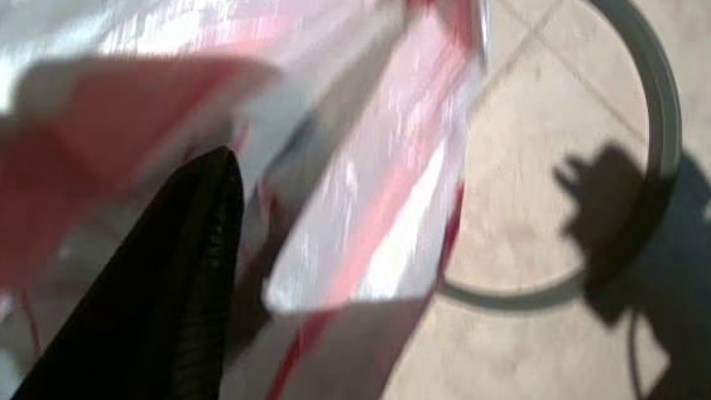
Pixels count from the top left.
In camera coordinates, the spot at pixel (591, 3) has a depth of 0.593 metres.
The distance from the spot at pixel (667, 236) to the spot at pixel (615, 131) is 0.089 metres.
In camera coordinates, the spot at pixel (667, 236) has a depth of 0.606 metres.
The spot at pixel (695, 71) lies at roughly 0.610 metres from the camera.
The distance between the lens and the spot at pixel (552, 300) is 0.587 metres.
